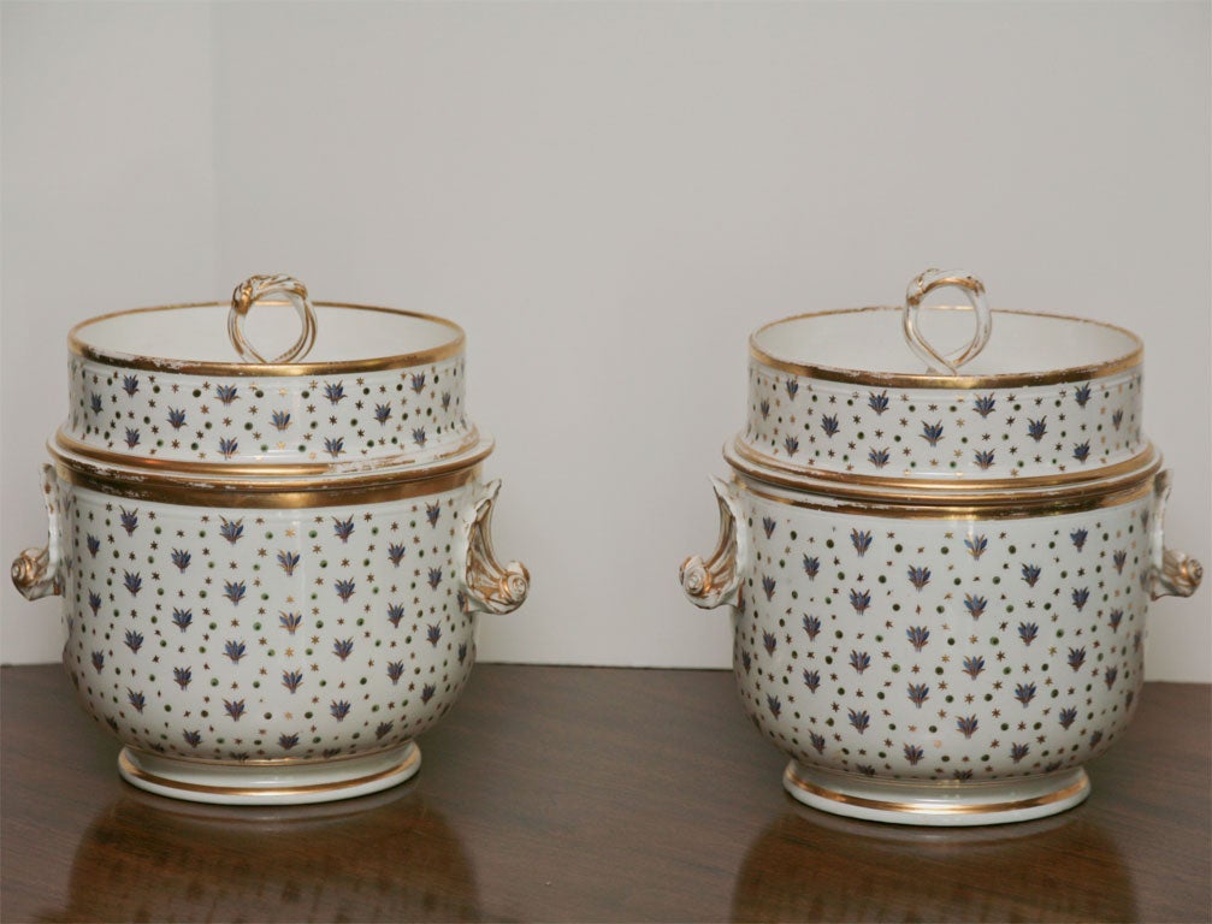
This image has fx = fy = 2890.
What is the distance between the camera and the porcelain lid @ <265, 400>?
Approx. 1.42 m.
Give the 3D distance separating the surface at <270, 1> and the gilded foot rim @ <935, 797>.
Approx. 0.63 m.
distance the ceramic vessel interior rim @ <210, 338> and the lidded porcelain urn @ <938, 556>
Approx. 0.43 m.
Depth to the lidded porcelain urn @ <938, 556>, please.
Approx. 1.40 m.
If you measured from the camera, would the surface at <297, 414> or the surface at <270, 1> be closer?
The surface at <297, 414>.
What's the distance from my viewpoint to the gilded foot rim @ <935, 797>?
Approx. 1.46 m.
